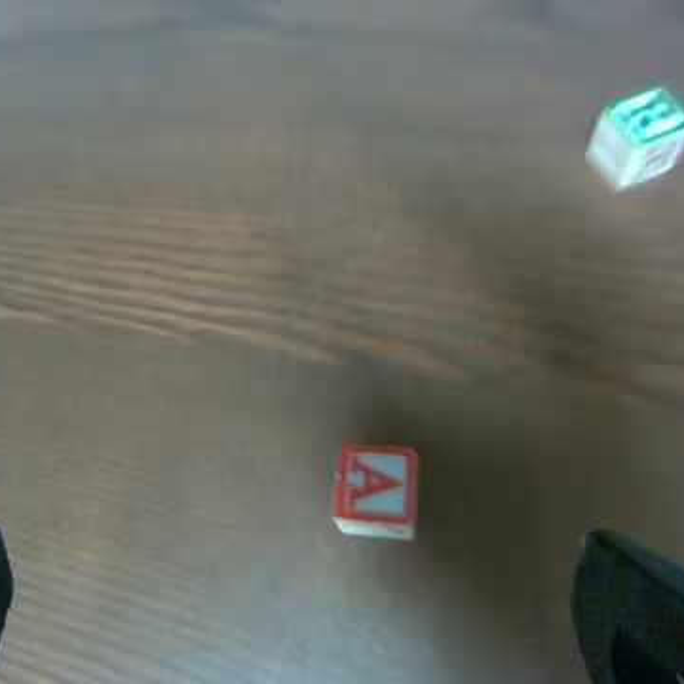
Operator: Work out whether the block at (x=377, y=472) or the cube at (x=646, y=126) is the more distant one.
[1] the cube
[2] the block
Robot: [1]
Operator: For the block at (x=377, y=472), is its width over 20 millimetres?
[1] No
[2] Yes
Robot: [2]
